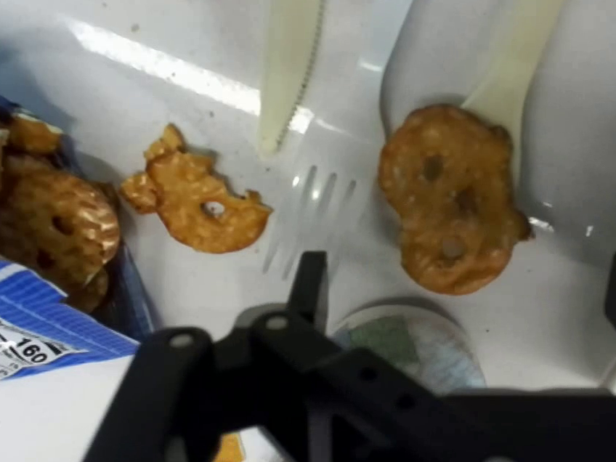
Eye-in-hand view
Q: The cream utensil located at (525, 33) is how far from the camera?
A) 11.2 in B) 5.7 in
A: B
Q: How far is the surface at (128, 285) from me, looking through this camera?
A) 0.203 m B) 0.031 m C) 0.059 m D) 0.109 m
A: A
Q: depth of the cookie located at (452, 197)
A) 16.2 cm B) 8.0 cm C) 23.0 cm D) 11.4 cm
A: A
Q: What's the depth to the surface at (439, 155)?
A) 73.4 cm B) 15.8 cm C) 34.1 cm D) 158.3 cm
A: B
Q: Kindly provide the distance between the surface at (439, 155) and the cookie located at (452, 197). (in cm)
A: 1.4 cm
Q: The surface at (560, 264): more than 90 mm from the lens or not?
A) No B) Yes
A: B
